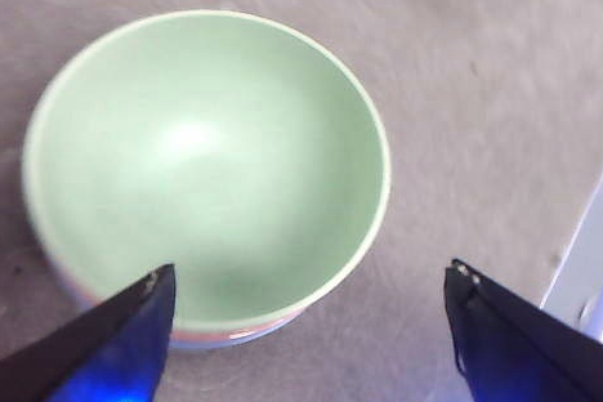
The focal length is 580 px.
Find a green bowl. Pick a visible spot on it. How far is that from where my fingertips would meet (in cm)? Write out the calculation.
Where the fingertips would meet: at (312, 281), depth ≈ 13.3 cm
Green bowl: at (206, 162), depth ≈ 34.4 cm
Ahead = object depth - fingertip depth = 34.4 - 13.3 = 21.1 cm
Right of the fingertips ≈ -6.2 cm
Down from the fingertips ≈ -2.7 cm
Distance = √(ahead² + right² + down²) = √(21.1² + (-6.2)² + (-2.7)²) = 22.2 cm
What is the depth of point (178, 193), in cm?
33.8
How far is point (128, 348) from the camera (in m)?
0.088
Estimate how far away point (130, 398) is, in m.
0.079
